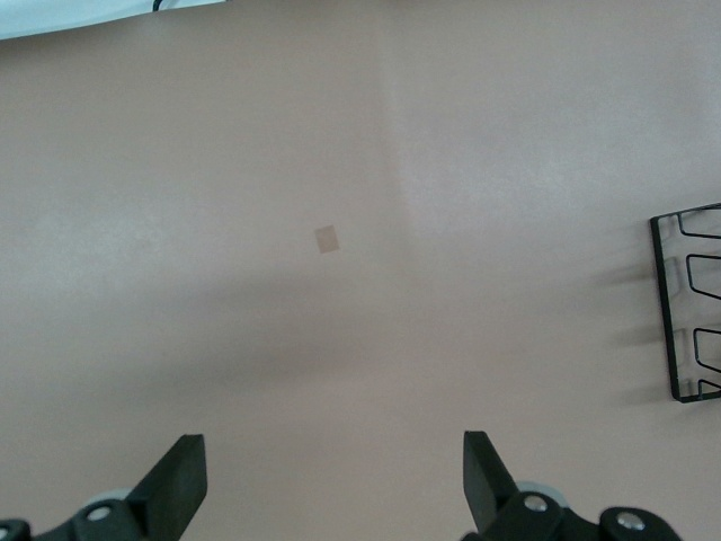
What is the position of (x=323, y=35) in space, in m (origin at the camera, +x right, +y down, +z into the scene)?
(-0.046, -0.274, 0.495)

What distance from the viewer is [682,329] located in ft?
1.697

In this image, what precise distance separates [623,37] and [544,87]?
0.327 ft

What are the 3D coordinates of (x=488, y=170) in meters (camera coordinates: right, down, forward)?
(0.144, -0.121, 0.505)

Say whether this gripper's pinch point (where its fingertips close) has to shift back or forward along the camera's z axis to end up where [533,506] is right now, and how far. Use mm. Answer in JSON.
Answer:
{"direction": "back", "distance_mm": 63}

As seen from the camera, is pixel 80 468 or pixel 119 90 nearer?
pixel 119 90

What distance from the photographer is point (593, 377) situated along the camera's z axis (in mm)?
528

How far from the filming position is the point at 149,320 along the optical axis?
1.773 feet

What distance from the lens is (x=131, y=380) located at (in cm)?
55.0

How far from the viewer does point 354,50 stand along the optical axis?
496 millimetres

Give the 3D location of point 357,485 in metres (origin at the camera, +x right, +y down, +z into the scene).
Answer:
(-0.008, 0.268, 0.556)

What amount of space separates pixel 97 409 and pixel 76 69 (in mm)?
418

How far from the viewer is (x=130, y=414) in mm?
556

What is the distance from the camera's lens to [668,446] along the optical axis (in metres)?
0.535

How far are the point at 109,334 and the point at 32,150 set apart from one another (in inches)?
9.43

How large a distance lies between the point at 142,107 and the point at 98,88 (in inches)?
2.23

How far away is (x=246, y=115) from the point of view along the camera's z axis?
0.508m

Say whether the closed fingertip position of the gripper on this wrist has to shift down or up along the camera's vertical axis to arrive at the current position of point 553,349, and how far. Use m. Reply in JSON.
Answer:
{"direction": "down", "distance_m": 0.028}

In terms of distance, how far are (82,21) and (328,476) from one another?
0.617 metres

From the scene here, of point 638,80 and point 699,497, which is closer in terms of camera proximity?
point 638,80

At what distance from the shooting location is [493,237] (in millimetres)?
514

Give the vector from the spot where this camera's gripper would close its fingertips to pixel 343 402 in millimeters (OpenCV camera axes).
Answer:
(-16, 97, 380)

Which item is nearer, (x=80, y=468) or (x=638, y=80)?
(x=638, y=80)

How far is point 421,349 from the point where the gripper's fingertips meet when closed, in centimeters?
37.8

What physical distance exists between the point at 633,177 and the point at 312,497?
0.553 metres
